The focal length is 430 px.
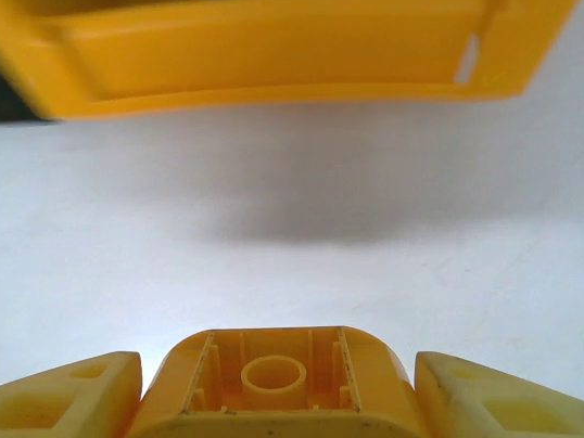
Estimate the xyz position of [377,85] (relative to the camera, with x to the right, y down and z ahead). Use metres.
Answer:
(0.020, -0.032, 0.101)

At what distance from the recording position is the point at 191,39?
9.2 cm

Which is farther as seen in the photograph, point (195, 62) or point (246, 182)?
point (246, 182)

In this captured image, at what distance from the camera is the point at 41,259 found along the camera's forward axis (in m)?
0.150

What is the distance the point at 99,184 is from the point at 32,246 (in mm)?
36

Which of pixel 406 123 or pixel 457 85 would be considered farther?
pixel 406 123

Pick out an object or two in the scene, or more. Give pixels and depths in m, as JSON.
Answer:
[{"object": "yellow brick", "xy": [274, 395], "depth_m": 0.089}, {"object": "yellow container", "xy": [284, 42], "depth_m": 0.093}]

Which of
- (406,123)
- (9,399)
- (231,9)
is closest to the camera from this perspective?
(9,399)

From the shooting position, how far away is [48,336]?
15.5 cm

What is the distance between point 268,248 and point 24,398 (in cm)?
8.6

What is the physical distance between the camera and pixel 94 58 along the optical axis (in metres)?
0.094

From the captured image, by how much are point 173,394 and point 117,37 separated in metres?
0.075

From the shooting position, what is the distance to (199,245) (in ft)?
0.476

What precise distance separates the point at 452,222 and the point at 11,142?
151 mm

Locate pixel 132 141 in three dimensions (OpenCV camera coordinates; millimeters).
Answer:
(-53, -26, 140)

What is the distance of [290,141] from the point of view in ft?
0.449

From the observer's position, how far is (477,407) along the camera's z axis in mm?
69

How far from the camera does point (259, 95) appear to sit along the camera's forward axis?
0.104 m
